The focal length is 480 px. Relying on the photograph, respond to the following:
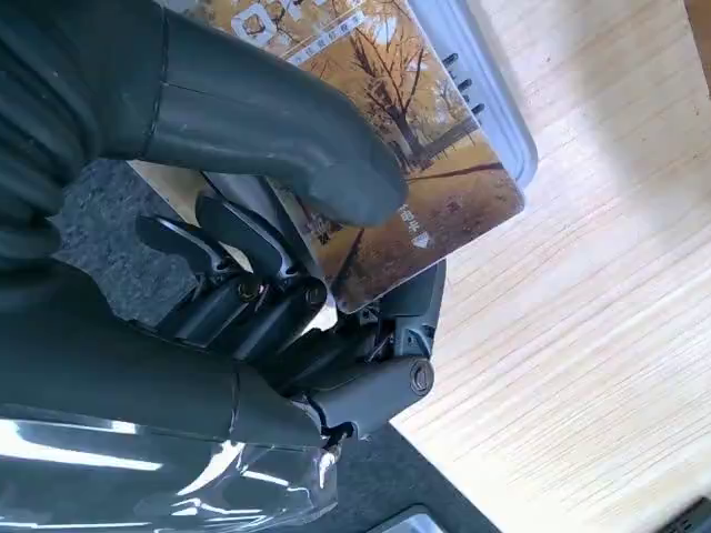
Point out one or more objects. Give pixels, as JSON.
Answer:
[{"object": "card", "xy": [410, 154]}]

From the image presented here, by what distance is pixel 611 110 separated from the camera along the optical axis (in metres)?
0.17

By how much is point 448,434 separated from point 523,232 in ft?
0.37

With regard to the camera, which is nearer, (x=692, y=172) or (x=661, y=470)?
(x=692, y=172)

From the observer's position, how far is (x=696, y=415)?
0.26m

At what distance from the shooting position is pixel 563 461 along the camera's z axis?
26.3cm

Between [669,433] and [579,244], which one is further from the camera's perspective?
[669,433]

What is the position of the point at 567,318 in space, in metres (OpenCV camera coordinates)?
(0.097, 0.024, 0.214)

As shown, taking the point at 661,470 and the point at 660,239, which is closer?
the point at 660,239

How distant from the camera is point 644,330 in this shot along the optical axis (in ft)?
0.73

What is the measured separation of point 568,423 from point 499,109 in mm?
175

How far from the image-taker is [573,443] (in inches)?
10.11

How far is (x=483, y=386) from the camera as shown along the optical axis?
0.744 feet

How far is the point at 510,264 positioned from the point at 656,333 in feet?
0.31

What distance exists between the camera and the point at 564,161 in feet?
0.59

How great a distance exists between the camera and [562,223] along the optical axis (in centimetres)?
19.1

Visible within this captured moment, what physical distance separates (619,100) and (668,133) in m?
0.03

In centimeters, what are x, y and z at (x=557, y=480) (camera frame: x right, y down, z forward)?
(11.8, 12.5, 27.0)
